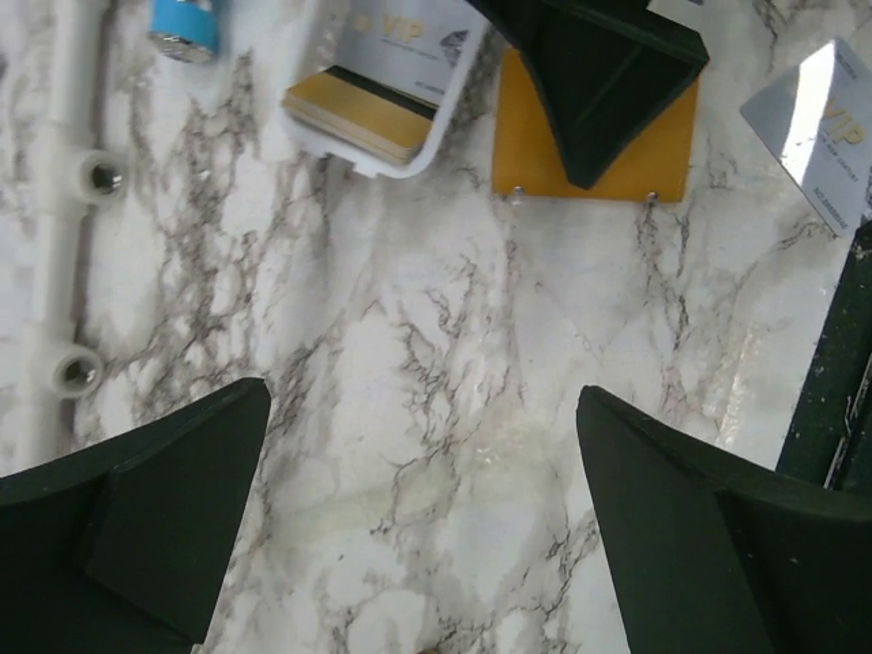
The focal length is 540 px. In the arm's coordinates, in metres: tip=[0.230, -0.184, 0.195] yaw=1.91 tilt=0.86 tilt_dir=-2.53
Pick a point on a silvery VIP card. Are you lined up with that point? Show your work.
Silvery VIP card: pixel (810, 116)
Where the gripper would land if lowered straight down: (520, 348)
Offset right in the image ≈ 0.148 m
Offset up in the image ≈ 0.123 m
Image right, in the arm's axes = (cos(yaw), sin(yaw)) = (cos(1.91), sin(1.91)) = (-0.333, 0.943)
Image up, in the arm's axes = (-sin(yaw), cos(yaw)) = (-0.943, -0.333)
Move = offset right × image right + offset up × image up = 0.148 × (-0.333, 0.943) + 0.123 × (-0.943, -0.333) = (-0.165, 0.099) m
Goal = tip + move = (0.230, -0.184) + (-0.165, 0.099) = (0.065, -0.085) m
Length of the move = √((-0.165)² + 0.099²) = 0.192 m
Lined up (within 0.02 m)? 0.192 ≥ 0.02, so no
